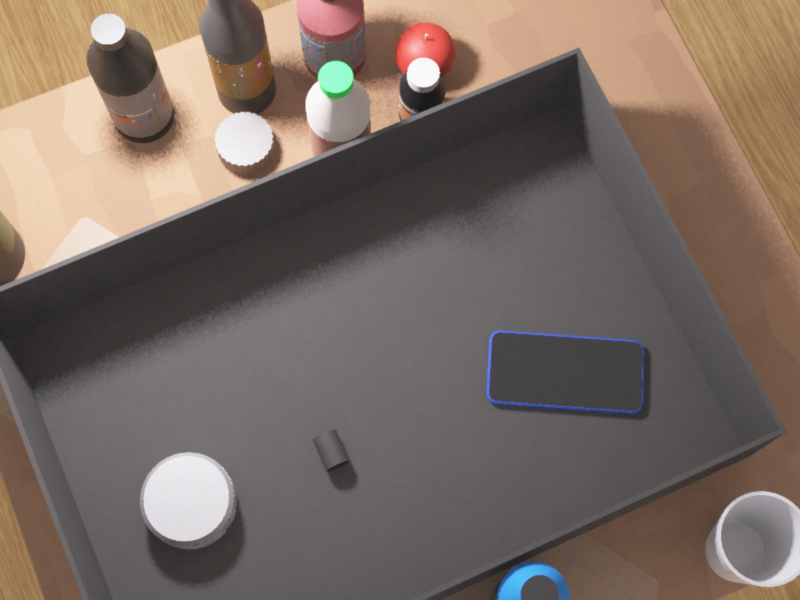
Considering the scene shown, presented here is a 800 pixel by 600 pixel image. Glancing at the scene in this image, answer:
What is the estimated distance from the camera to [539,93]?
1.309m

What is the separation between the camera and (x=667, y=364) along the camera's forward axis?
129.2cm

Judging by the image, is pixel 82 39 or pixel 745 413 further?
pixel 82 39

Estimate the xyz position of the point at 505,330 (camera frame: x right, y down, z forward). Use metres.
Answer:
(0.102, 0.030, 1.300)

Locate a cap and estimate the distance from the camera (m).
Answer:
[245,143], 1.328 m

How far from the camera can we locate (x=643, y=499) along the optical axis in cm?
115.8

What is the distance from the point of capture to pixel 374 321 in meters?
1.302

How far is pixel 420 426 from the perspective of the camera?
1.273m

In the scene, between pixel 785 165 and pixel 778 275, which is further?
pixel 785 165

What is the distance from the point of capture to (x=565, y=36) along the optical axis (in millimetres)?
1394

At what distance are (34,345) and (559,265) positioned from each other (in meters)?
0.515

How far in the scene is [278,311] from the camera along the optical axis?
1.304 meters

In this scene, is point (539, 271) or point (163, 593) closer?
point (163, 593)

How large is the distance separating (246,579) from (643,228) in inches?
19.54

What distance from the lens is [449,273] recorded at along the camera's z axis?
1316 millimetres

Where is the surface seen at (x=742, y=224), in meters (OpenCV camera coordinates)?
(0.341, -0.075, 1.337)

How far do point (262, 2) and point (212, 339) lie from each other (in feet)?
3.844

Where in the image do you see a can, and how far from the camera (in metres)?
[188, 500], 1.216 metres

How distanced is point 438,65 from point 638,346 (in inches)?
13.37
